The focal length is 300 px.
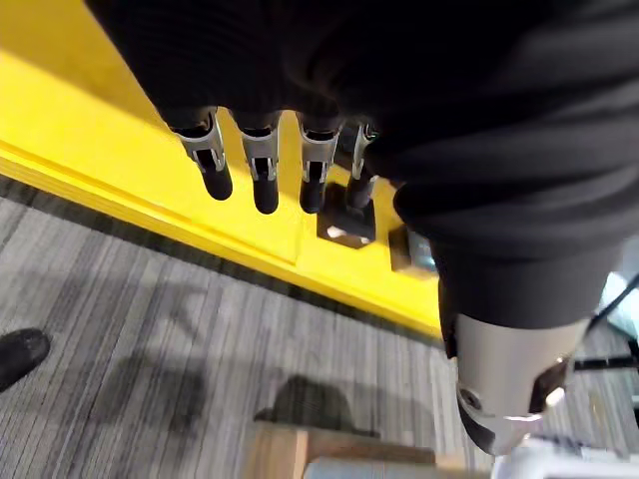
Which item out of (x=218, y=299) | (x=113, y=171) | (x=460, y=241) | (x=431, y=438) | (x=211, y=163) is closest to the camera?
(x=460, y=241)

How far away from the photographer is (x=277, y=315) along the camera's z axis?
2.264ft

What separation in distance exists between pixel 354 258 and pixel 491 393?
463mm

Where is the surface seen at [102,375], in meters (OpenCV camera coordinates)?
(-0.365, 0.206, 0.492)

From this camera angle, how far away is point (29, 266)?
1.584ft

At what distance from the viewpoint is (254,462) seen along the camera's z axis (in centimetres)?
57.0

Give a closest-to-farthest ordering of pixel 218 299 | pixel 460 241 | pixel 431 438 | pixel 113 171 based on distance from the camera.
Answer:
pixel 460 241, pixel 113 171, pixel 218 299, pixel 431 438

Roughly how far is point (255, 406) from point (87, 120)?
1.825 feet

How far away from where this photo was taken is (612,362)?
828 millimetres

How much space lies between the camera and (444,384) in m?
0.923

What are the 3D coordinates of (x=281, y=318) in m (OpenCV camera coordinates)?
(-0.105, 0.161, 0.694)

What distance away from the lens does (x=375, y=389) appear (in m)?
0.774

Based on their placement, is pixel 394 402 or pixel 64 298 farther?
pixel 394 402

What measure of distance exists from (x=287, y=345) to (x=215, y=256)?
0.254 meters

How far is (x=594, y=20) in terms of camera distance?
0.038m

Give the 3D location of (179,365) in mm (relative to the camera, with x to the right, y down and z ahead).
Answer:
(-271, 214, 555)

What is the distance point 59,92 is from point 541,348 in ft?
1.873

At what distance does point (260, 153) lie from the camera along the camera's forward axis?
0.148 meters

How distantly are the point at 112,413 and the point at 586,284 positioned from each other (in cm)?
63.3

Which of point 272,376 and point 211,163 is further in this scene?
point 272,376

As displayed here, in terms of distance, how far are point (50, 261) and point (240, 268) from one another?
0.318 metres

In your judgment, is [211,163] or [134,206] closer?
[211,163]

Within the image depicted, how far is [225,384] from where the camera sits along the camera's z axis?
58.6cm
